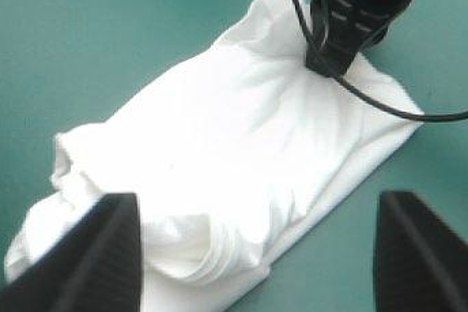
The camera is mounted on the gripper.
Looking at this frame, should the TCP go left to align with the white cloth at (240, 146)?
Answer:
yes
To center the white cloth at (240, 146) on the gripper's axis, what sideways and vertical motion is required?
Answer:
left: 1.1 centimetres / down: 15.4 centimetres
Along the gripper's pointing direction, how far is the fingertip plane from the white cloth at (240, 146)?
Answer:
32.6 centimetres
